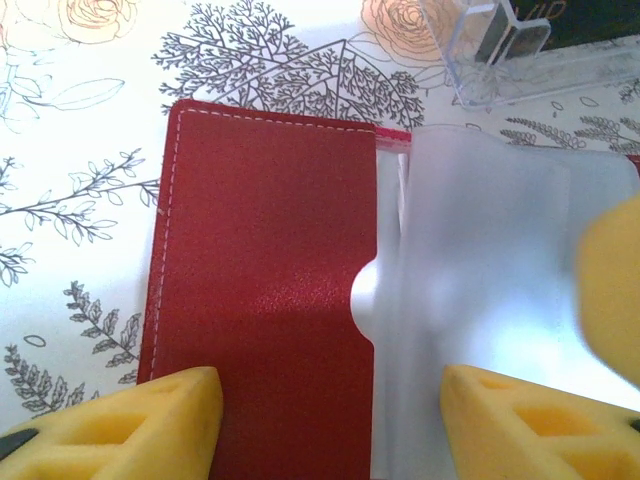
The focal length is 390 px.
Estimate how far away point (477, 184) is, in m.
0.119
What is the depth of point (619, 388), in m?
0.108
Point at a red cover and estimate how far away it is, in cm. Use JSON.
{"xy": [265, 239], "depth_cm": 10.7}
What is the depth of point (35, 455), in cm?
5.7
